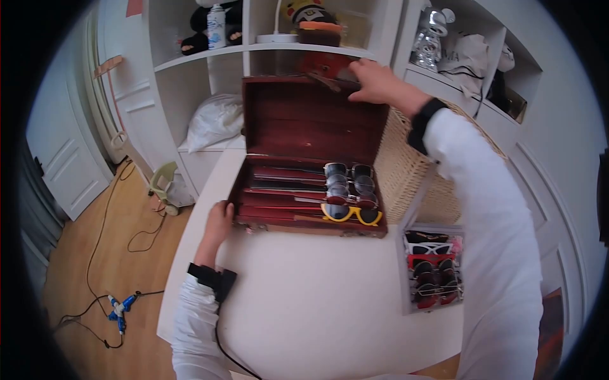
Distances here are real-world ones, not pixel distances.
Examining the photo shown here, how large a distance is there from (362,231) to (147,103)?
2.610 ft

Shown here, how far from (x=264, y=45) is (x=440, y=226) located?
65.8 cm

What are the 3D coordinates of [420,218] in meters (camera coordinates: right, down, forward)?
(0.292, 0.058, 0.487)

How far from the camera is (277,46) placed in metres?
0.380

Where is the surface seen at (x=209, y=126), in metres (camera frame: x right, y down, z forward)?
(-0.383, -0.256, 0.593)

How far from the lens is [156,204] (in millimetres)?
1227

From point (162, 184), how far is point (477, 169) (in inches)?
60.82

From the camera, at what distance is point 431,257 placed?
38.7 centimetres

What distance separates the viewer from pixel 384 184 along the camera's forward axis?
0.470m

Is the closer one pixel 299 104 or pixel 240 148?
pixel 299 104

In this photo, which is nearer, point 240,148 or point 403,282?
point 403,282

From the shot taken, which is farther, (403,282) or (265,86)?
(265,86)

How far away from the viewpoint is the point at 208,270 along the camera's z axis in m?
0.296

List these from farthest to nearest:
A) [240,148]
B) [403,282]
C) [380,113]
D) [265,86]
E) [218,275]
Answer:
[240,148] → [380,113] → [265,86] → [403,282] → [218,275]

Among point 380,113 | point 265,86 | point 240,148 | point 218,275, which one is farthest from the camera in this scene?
point 240,148

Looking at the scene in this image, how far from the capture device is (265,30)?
1.270 ft

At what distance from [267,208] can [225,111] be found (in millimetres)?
450

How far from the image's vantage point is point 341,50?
0.397 metres

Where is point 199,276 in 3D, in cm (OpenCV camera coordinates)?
(-20.4, 13.8, 27.6)

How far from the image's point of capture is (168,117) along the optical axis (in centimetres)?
66.7

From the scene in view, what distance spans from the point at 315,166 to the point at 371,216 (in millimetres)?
201

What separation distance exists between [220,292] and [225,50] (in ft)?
1.947

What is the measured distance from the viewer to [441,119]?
18.1cm
